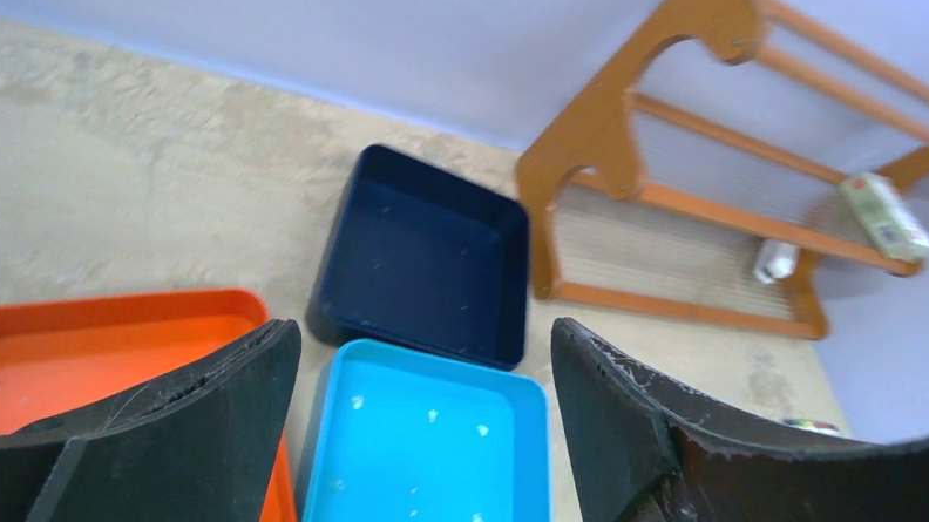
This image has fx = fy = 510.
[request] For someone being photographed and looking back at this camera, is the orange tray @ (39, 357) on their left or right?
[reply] right
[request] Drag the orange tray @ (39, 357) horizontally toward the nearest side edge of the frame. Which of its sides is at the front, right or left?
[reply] left
